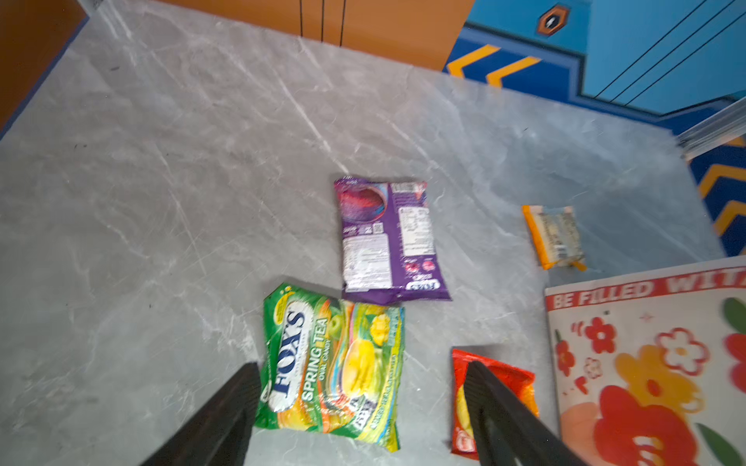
**Straight-line distance, the orange candy bag at (x=519, y=379) to the green packet at (x=335, y=342)? (in cm) No need to be exact.**
20 centimeters

**Does a 30 centimeters opening suffice to grasp the green packet at (x=335, y=342) across its width?**
Yes

**Looking at the picture, what's the actual width of the purple packet at (x=392, y=269)? (in cm) No need to be exact.**
12 centimeters

